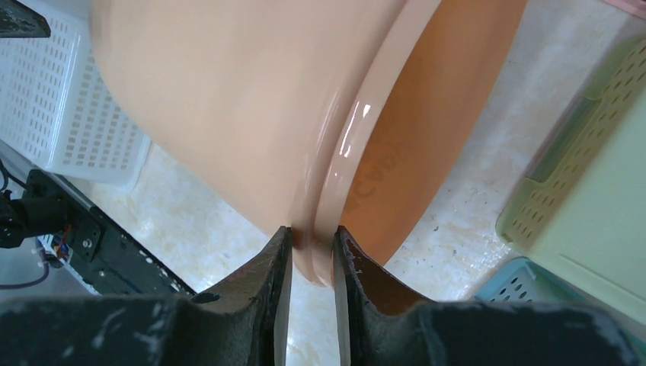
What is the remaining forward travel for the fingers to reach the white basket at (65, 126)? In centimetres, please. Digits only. 23.5
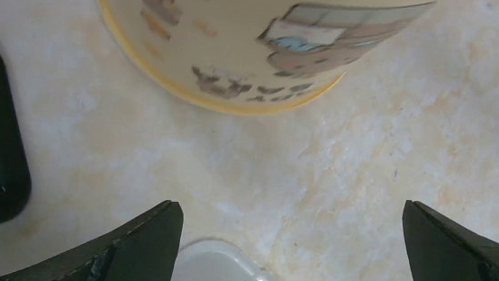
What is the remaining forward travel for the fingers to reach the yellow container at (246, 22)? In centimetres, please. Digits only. 7.0
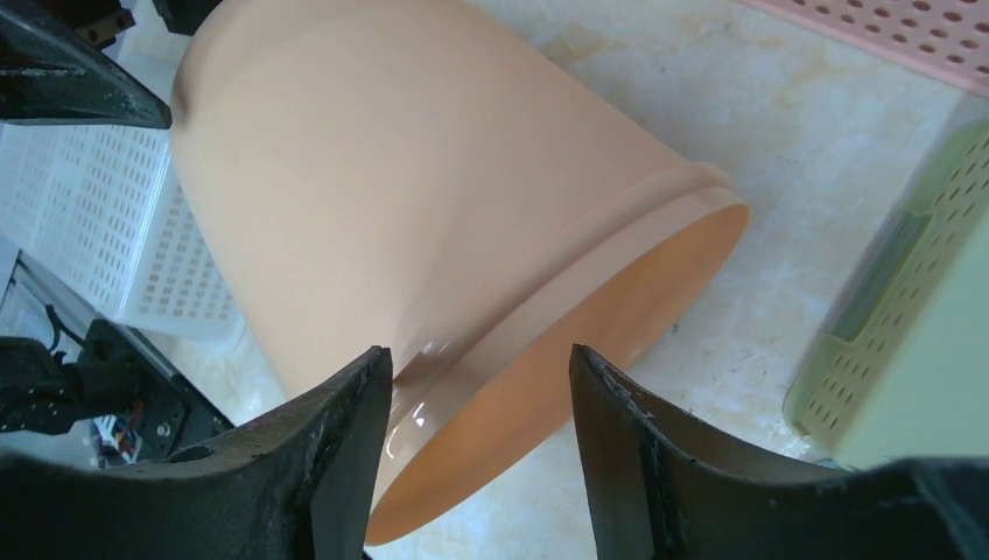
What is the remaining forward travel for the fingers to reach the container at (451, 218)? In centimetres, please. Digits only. 3.7
